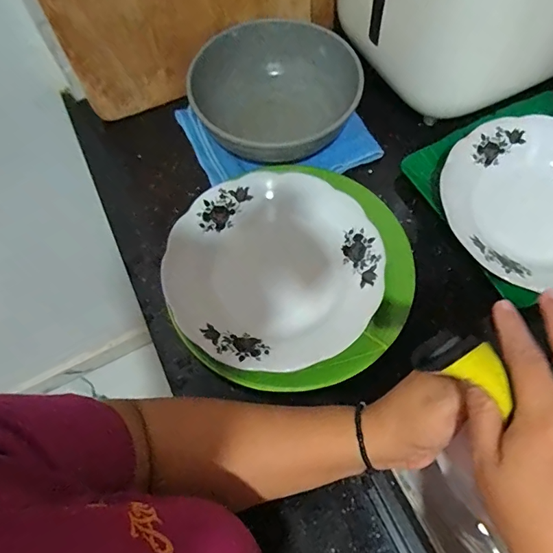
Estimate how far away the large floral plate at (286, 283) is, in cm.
43.8
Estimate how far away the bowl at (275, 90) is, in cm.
51.6
